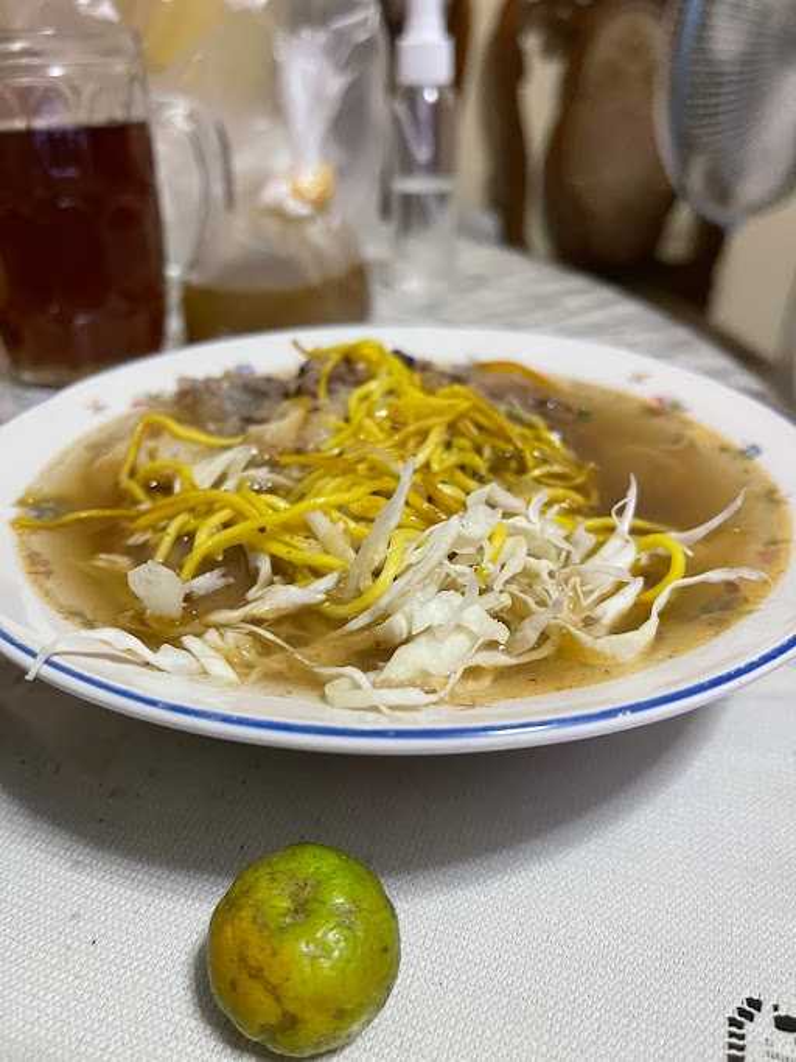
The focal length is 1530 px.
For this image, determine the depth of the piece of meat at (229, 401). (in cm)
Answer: 57.0 cm
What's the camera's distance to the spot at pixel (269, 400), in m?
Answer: 0.575 m
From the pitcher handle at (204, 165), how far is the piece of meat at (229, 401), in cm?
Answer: 19.1 cm
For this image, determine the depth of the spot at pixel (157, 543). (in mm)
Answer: 488 mm
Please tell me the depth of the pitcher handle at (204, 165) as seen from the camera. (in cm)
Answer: 71.4 cm
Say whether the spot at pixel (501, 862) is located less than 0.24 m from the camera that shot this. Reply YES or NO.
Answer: NO
